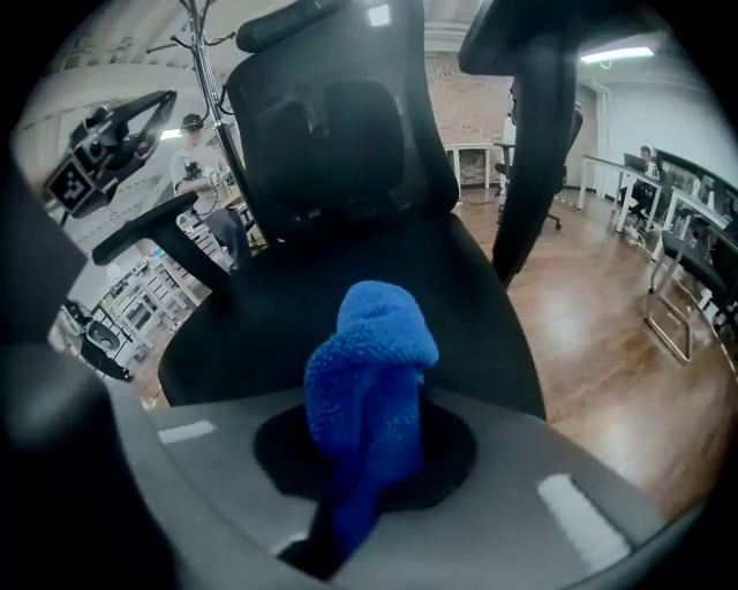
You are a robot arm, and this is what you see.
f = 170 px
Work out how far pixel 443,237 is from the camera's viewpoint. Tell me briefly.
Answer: Somewhere near 10.7in.
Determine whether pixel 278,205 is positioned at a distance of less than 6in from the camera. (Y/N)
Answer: N.
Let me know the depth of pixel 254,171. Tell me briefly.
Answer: Roughly 12.3in.
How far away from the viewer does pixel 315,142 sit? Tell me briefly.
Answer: The camera is 10.5in from pixel 315,142.
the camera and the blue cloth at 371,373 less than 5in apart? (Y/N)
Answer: Y.
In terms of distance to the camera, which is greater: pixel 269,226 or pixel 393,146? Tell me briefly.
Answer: Pixel 269,226, by depth.
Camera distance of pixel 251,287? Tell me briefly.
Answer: Its depth is about 12.0in.
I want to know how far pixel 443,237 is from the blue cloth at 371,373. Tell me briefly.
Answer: They're about 10.6in apart.
